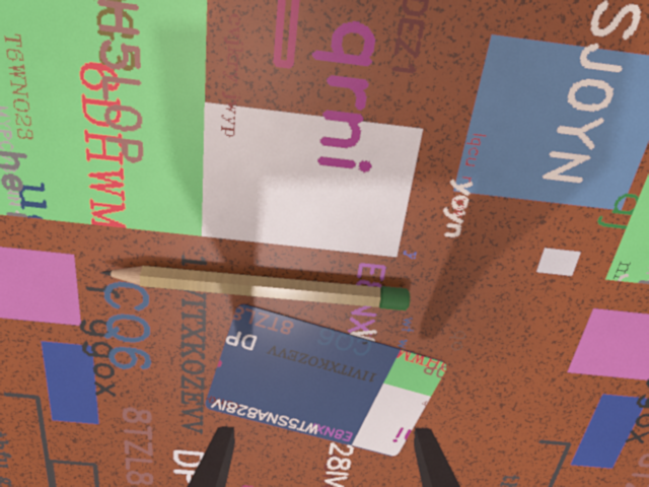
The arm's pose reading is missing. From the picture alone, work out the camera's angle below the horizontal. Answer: about 64°
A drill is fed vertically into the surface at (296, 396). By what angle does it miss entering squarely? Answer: about 0°
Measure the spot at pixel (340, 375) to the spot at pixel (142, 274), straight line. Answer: about 8.6 cm
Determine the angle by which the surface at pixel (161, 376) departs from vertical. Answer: about 90°
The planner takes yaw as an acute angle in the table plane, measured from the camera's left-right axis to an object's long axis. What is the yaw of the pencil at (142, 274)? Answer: about 6°
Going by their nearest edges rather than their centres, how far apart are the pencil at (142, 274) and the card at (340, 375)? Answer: about 0.7 cm
